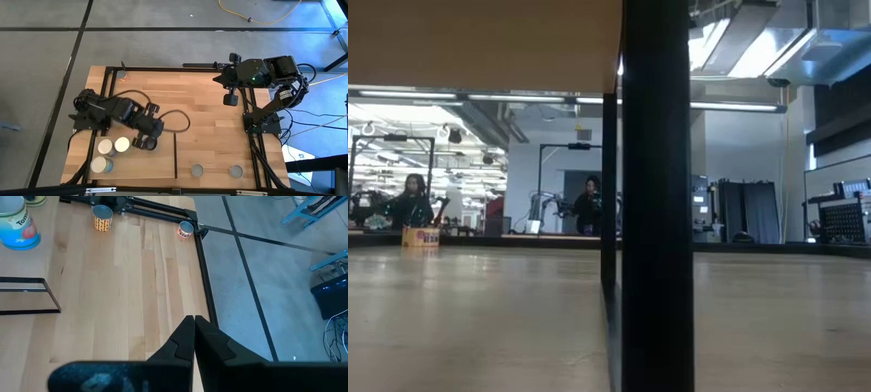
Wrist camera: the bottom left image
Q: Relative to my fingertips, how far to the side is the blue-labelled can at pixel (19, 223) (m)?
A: 0.29 left
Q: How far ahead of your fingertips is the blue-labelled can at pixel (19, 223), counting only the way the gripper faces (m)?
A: 0.24
